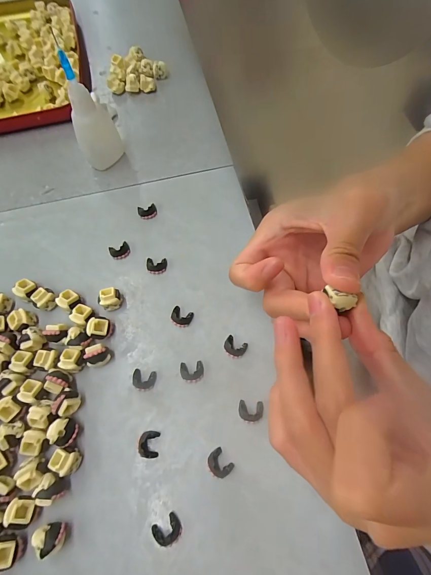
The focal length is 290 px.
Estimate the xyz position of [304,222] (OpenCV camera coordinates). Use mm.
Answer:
(54, -39, 176)

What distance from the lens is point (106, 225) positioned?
10.00 inches

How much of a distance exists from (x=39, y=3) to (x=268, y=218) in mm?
420

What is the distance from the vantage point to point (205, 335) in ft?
0.717

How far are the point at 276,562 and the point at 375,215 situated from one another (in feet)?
0.669

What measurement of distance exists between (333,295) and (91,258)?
19.3 cm

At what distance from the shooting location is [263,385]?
0.205m

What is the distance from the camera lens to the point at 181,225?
0.834 feet

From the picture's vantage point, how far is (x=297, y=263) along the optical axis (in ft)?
0.631

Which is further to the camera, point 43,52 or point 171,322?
point 43,52

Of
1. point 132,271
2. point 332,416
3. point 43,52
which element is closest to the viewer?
point 332,416

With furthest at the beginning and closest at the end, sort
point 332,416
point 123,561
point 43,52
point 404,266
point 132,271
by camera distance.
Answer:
point 43,52
point 404,266
point 132,271
point 123,561
point 332,416

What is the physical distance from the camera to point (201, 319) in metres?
0.223

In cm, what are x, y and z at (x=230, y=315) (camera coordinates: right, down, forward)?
(1.2, 2.1, 22.3)

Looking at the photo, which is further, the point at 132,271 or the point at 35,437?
the point at 132,271

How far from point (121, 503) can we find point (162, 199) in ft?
0.746

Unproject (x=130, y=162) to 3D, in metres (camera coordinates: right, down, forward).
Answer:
(-0.082, -0.120, 0.282)

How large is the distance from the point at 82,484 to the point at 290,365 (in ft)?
0.516

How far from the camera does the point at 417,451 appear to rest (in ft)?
0.356

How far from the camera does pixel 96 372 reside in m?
0.211

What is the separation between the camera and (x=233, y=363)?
0.211 m

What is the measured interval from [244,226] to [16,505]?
0.243 metres

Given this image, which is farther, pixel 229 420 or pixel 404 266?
pixel 404 266
